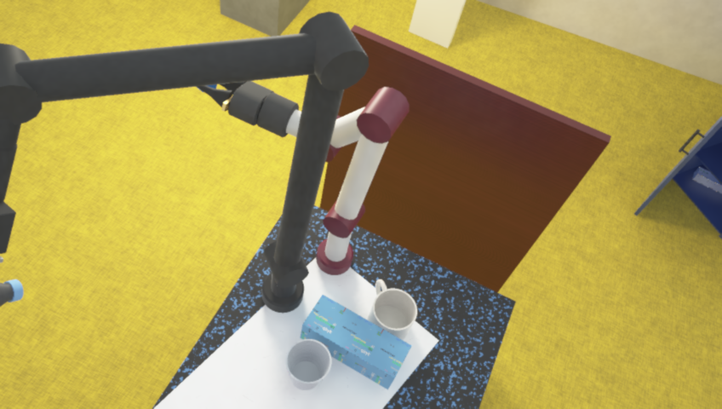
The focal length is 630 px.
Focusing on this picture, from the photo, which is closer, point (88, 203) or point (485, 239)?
point (485, 239)

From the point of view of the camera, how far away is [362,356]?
1158 millimetres

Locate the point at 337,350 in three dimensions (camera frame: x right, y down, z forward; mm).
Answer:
(-44, 275, 1183)

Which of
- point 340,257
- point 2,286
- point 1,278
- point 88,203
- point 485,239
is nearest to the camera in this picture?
point 2,286

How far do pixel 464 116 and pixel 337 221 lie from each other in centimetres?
37.7

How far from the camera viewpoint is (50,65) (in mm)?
711

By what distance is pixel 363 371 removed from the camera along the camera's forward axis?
3.913 feet

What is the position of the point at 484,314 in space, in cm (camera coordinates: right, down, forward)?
(26.0, 23.1, 132.0)

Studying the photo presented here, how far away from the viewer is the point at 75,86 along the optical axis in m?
0.71

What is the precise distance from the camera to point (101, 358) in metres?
1.89

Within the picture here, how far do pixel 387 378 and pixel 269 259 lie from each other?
0.31m

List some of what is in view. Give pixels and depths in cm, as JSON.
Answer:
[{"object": "mug", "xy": [392, 310], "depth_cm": 128.9}, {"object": "cup", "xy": [307, 363], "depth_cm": 120.1}, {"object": "box", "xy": [356, 341], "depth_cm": 117.2}]

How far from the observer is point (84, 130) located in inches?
92.35

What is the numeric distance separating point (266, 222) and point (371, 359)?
116.3 centimetres

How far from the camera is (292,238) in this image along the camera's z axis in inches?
41.38

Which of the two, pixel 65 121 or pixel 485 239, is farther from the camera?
pixel 65 121

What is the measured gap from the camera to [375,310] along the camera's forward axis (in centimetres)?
128.3

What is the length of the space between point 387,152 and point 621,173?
4.975 ft
